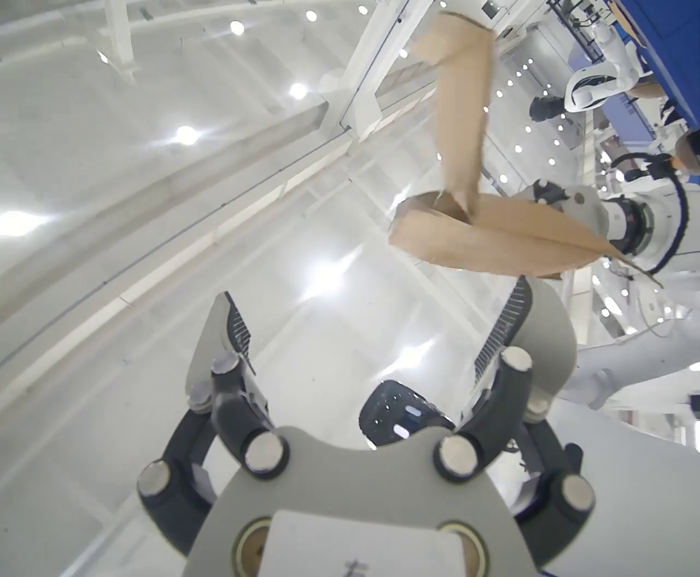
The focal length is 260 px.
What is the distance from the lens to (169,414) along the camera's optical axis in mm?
3779

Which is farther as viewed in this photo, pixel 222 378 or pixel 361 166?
pixel 361 166

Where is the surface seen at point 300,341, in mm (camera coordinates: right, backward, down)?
(-877, -4144, 1010)

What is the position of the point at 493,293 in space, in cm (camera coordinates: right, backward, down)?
(252.5, -487.3, 29.3)

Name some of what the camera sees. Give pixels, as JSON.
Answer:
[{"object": "brown cardboard carton", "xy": [465, 109]}]

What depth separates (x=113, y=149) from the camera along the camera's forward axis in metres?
3.128

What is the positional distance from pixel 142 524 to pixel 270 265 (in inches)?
161.37

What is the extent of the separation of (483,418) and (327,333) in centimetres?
428.7

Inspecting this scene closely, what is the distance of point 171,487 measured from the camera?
65 mm

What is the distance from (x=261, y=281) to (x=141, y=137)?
2.566 m

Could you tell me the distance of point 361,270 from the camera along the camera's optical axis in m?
4.587

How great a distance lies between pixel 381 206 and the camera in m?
5.009

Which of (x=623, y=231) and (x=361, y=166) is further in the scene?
(x=361, y=166)

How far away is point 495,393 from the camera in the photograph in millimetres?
73

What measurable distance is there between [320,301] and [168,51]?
4.234 metres

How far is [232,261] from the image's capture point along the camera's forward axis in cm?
428.3

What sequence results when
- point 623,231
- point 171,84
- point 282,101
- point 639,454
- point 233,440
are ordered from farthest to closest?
1. point 282,101
2. point 171,84
3. point 639,454
4. point 623,231
5. point 233,440

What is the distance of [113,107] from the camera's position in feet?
9.952
